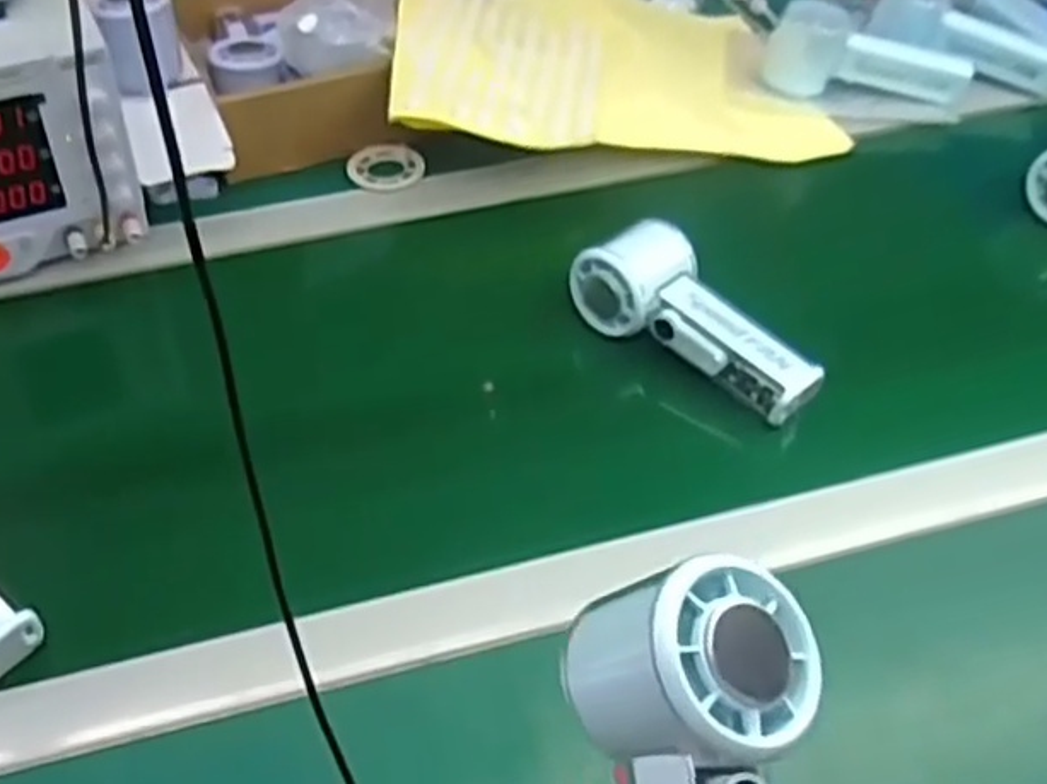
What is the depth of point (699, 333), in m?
0.587
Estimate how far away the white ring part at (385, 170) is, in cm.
77.5
